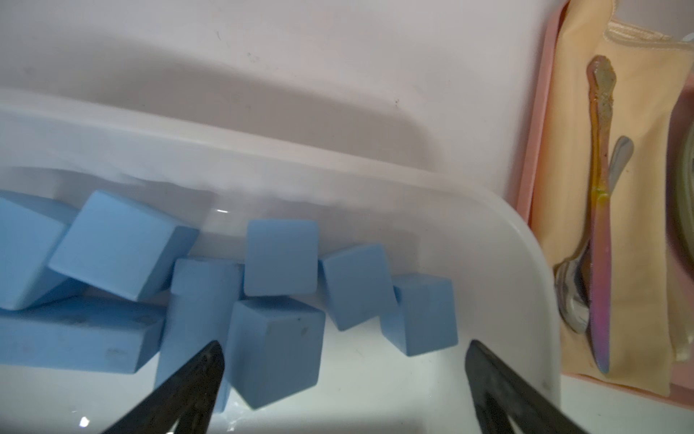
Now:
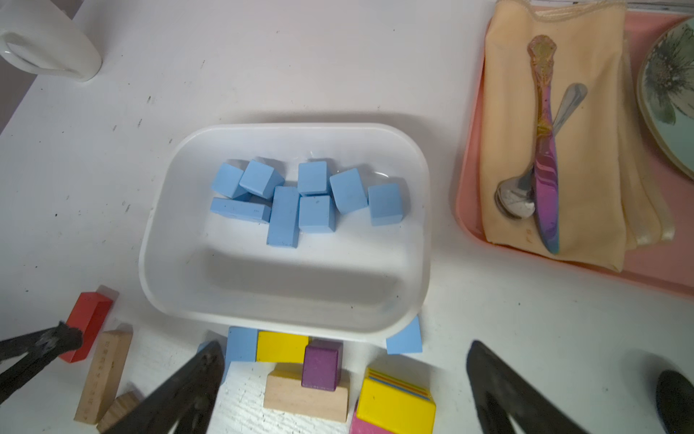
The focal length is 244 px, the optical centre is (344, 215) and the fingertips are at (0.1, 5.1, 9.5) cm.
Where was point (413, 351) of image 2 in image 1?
out of view
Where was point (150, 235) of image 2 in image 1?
out of view
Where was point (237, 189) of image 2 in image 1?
[40, 280]
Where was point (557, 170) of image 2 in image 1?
[612, 259]
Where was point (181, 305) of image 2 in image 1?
out of view
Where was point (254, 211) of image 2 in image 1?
[109, 351]
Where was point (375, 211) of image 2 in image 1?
[414, 340]
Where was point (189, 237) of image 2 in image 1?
out of view
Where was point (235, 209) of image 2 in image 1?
[41, 349]
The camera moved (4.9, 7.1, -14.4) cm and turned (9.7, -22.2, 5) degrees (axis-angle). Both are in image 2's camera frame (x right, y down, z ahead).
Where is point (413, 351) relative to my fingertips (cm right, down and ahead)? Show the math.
In image 1: out of view, so can't triangulate
Depth by eye ≈ 21.0 cm
Right of the camera ≈ 5.9 cm
Down from the camera ≈ 11.0 cm
From the fingertips = (right, down, depth) − fingertips = (5.9, 11.0, 21.0) − (0.1, 5.1, 9.5) = (5.8, 5.9, 11.5) cm
Between the fingers? no
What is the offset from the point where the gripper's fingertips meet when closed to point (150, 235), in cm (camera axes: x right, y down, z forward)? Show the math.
In image 1: out of view, so can't triangulate
Depth by eye ≈ 21.8 cm
Right of the camera = (x − centre x) × depth ÷ focal length = (150 − 344) × 21.8 ÷ 244 = -17.3 cm
Down from the camera = (y − centre y) × depth ÷ focal length = (235 − 215) × 21.8 ÷ 244 = 1.8 cm
From the fingertips = (right, down, depth) − fingertips = (-17.3, 1.8, 21.8) − (0.1, 5.1, 9.5) = (-17.4, -3.3, 12.3) cm
Between the fingers? no
